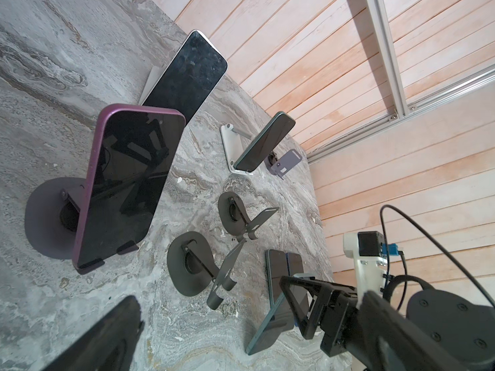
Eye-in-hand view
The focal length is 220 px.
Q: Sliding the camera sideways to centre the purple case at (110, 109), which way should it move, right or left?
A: Left
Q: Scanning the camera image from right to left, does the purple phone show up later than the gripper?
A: Yes
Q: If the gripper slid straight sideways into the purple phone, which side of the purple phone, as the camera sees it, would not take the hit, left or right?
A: Left
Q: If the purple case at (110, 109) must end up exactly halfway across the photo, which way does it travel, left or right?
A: Right
